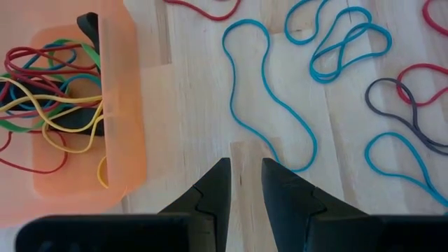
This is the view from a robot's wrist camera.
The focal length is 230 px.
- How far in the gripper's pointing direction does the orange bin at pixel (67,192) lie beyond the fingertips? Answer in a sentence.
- Moving straight along its axis, the tool tip reaches the level of the orange bin at pixel (67,192) after 7.3 cm.
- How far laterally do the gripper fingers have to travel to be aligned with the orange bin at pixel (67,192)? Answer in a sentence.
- Lining my fingers up with the orange bin at pixel (67,192) takes a sideways move of 15.3 cm to the left.
